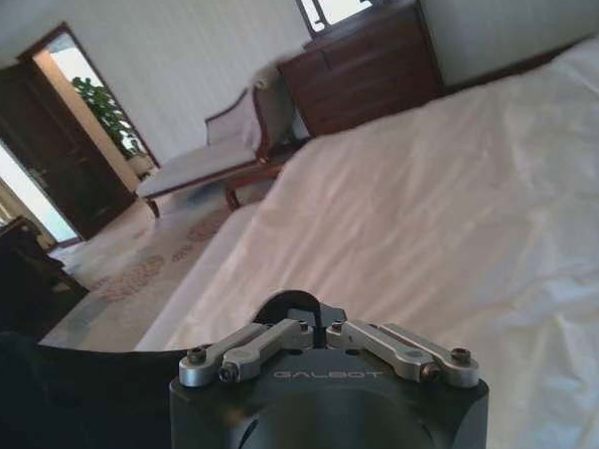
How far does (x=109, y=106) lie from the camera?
5389 millimetres

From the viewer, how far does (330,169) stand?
4.839ft

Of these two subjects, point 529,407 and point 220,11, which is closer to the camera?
point 529,407

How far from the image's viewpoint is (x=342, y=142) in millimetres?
1650

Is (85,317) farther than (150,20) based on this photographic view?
No

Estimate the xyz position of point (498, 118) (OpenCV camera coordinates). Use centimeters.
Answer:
(62.1, -33.2, 123.0)

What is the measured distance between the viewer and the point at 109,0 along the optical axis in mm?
3713

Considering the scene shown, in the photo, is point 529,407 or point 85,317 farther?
point 85,317

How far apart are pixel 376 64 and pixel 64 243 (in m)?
4.155

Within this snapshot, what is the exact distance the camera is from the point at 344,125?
326.4 cm

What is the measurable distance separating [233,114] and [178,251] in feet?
5.011

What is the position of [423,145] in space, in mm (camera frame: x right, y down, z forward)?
(402, -257, 1286)

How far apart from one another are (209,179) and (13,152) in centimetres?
228.3

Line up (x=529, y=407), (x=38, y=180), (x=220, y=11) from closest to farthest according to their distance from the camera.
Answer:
(x=529, y=407) → (x=220, y=11) → (x=38, y=180)

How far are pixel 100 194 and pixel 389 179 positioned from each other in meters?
4.621

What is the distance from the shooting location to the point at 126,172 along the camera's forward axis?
540.5 cm

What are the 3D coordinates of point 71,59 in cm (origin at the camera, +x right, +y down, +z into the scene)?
(-268.2, -194.3, 457.6)

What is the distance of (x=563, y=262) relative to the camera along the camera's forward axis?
2.230ft

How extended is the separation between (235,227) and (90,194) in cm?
369.9

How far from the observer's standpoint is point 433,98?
2.943 metres

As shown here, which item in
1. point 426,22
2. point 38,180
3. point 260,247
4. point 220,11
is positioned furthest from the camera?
point 38,180

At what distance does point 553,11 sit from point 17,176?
5237mm

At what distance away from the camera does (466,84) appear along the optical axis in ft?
10.653
